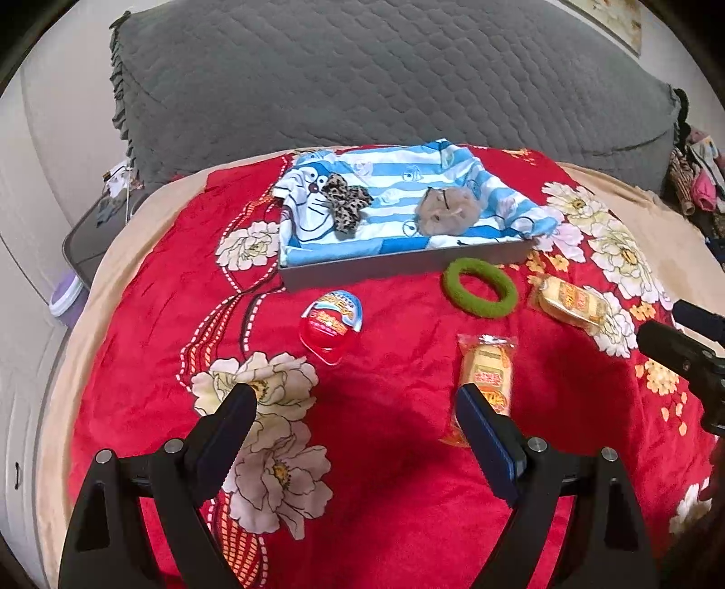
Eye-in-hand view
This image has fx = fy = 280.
The camera sees point x=467, y=410 at a depth of 3.9 in.
The distance of point x=158, y=275 from point x=592, y=349 is about 21.1 in.
Point x=158, y=275 lies at roughly 12.2 in from the camera.
Measured in 3D, the distance from point x=141, y=326 to point x=555, y=374 is 18.1 in.
